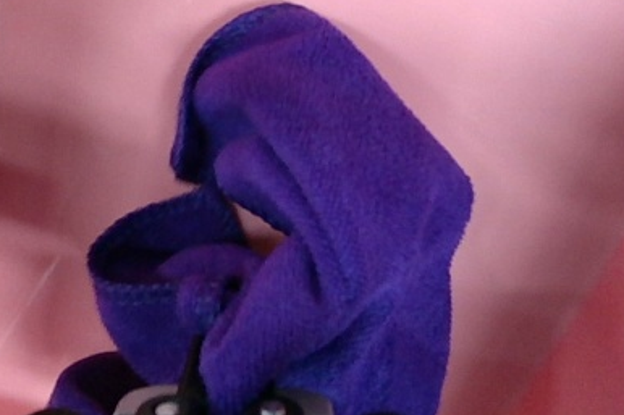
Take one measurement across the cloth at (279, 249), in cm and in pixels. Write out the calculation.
Actual span ≈ 10.0 cm
Edge pixels: (112, 338), (452, 158)
Span in the image = sqrt((452 - 112)^2 + (338 - 158)^2) = 385 px
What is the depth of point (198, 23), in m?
0.185
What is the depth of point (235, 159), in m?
0.149
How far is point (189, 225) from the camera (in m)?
0.190
